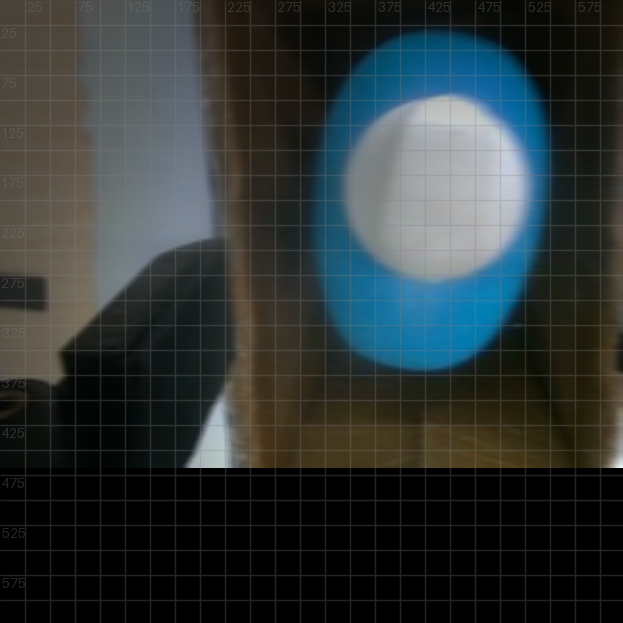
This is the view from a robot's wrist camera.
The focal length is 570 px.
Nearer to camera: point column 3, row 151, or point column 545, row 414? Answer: Point column 545, row 414
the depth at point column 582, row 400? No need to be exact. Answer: ~6 in
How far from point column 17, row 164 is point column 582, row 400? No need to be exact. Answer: ~13 in
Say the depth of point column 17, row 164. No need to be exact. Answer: ~14 in
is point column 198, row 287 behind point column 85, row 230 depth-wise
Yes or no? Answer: No
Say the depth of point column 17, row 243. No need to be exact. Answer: ~14 in
